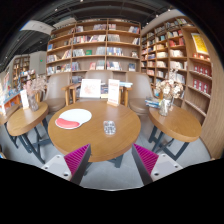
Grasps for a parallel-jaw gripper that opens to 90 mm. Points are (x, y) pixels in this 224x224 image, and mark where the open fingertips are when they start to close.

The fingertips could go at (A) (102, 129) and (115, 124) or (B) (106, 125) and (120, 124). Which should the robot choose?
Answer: A

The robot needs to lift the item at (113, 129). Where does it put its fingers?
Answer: [[102, 128], [116, 127]]

